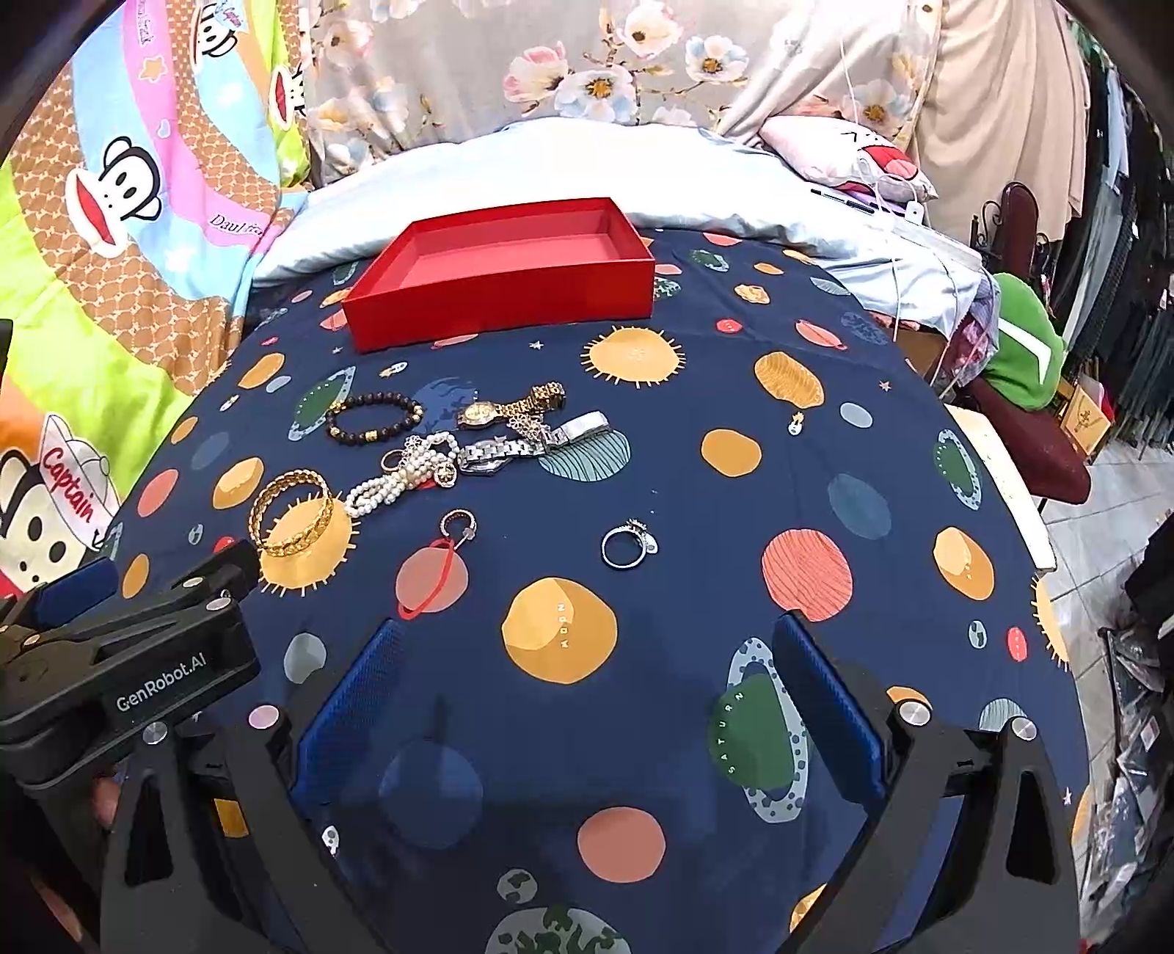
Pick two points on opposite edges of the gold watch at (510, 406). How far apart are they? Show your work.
True size ≈ 6.5 cm
Endpoints: (457, 421), (564, 393)
Size in the image = √((564 − 457)² + (421 − 393)²) = 111 px
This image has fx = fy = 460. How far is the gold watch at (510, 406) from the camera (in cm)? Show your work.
Distance = focal length × true size ÷ size in the image = 460 × 6.5 ÷ 111 = 26.9 cm
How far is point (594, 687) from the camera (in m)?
0.163
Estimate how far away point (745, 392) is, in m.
0.275
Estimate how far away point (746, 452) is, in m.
0.241
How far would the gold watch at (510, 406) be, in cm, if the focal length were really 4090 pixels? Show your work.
Distance = focal length × true size ÷ size in the image = 4090 × 6.5 ÷ 111 = 239.5 cm
